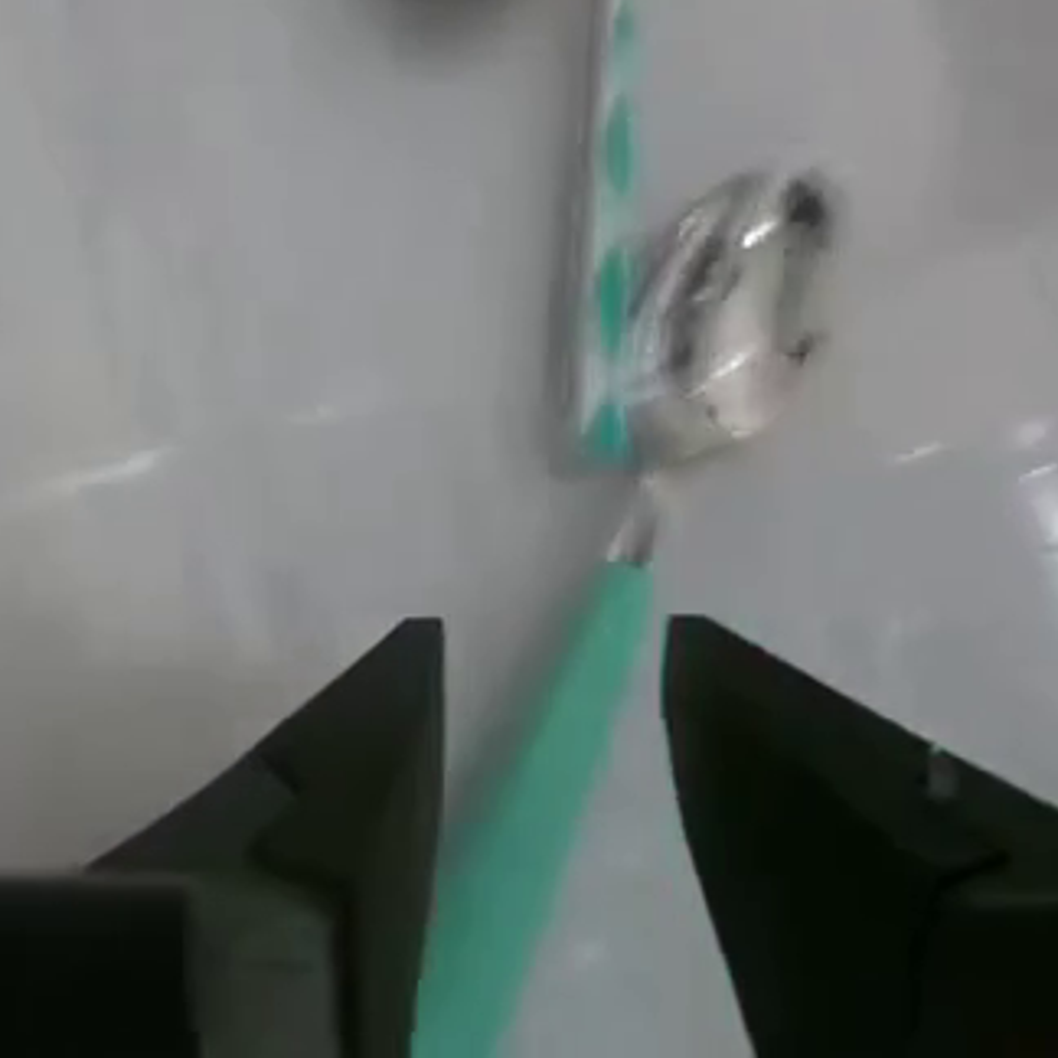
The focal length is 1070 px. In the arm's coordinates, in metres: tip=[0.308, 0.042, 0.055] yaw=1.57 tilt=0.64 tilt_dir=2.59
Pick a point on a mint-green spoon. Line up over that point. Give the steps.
Mint-green spoon: pixel (527, 782)
Going straight down, the gripper lands at: (369, 658)
Gap right in the image ≈ 0.022 m
Gap up in the image ≈ -0.018 m
Image right, in the arm's axes = (cos(yaw), sin(yaw)) = (cos(1.57), sin(1.57)) = (0.001, 1.000)
Image up, in the arm's axes = (-sin(yaw), cos(yaw)) = (-1.000, 0.001)
Move = gap right × image right + gap up × image up = 0.022 × (0.001, 1.000) + (-0.018) × (-1.000, 0.001) = (0.018, 0.022) m
Target = tip + move = (0.308, 0.042) + (0.018, 0.022) = (0.326, 0.064) m
Distance to move = √(0.018² + 0.022²) = 0.028 m
Lined up to begin with (within 0.02 m)? 0.028 ≥ 0.02, so no
